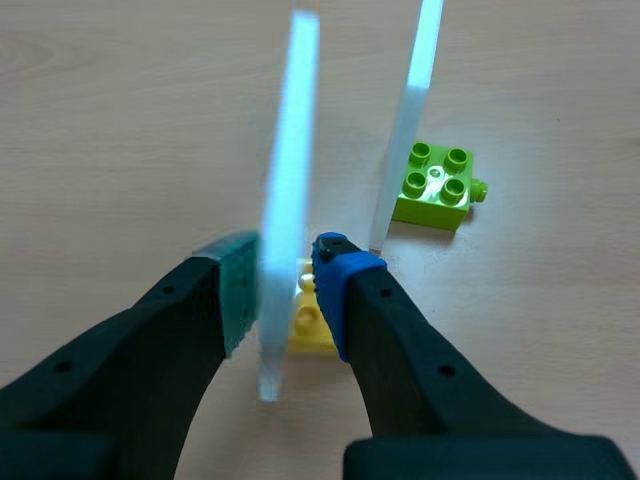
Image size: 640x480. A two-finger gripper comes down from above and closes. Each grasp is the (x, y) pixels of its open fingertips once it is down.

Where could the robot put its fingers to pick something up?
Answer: [[271, 119], [343, 118]]

